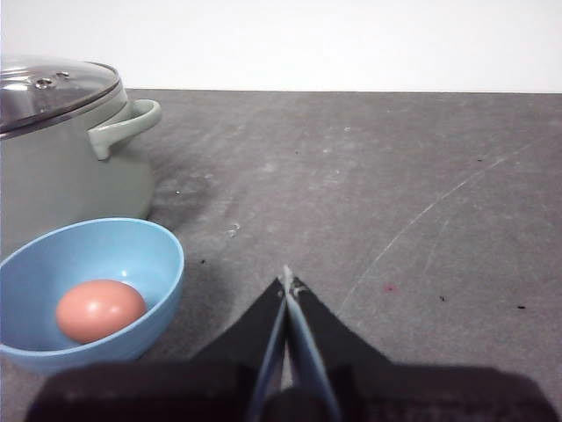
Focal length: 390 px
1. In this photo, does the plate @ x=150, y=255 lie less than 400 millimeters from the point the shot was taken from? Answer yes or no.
Yes.
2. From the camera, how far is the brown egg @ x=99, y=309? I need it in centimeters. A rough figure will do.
25 centimeters.
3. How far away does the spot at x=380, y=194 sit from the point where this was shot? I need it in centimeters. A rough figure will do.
43 centimeters.
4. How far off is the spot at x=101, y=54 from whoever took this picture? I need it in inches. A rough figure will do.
33 inches.
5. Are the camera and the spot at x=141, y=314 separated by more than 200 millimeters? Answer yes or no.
Yes.
